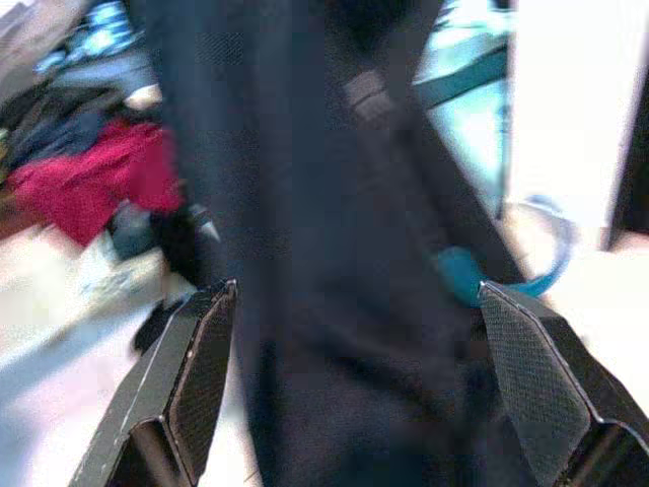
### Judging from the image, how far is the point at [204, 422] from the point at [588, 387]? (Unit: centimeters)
~7.2 centimetres

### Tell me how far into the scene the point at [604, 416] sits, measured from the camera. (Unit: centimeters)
~6.7 centimetres

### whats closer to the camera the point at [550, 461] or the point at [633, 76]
The point at [550, 461]

